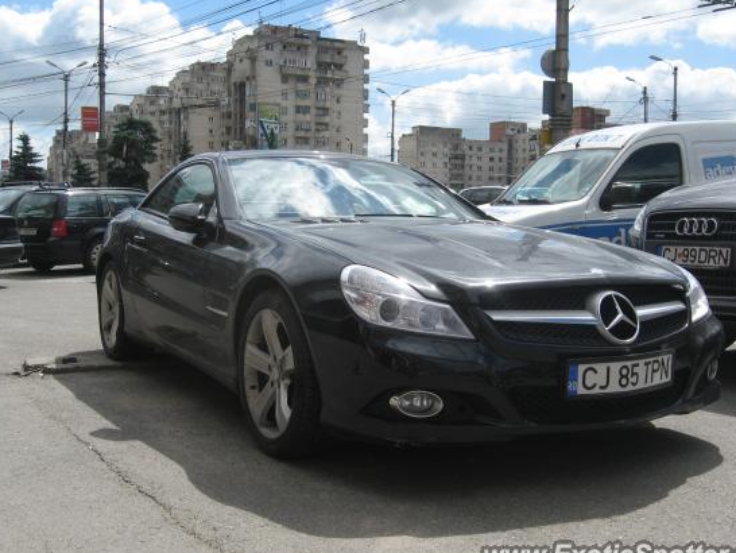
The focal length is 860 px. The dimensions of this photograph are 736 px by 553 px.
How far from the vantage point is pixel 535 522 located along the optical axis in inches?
125

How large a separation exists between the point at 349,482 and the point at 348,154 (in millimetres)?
2378

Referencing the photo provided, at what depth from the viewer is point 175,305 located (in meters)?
4.98

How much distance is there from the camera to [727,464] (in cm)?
384

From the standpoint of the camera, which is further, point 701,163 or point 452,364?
point 701,163

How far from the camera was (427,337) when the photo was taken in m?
3.31

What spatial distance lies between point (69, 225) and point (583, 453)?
514 inches

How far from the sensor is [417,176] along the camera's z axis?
548cm

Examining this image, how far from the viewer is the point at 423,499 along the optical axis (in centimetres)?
342

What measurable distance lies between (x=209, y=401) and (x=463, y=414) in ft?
7.40

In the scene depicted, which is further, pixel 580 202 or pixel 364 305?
pixel 580 202

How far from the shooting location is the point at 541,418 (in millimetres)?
3370

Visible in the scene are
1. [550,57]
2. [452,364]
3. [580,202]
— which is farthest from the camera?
[550,57]

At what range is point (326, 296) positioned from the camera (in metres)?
3.57

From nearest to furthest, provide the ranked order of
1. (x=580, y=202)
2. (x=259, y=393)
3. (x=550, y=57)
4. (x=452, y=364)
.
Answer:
1. (x=452, y=364)
2. (x=259, y=393)
3. (x=580, y=202)
4. (x=550, y=57)

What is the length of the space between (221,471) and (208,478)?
9cm

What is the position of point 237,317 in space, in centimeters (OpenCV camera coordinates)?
(-64, 20, 421)

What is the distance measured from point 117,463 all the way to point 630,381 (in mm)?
2297

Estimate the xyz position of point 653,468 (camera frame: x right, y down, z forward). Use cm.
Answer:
(125, 84, 376)

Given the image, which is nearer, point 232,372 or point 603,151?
point 232,372

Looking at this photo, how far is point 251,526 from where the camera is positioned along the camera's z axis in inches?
125

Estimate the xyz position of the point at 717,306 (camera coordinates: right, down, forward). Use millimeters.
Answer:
(2131, 185, 5213)

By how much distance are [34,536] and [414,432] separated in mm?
1444
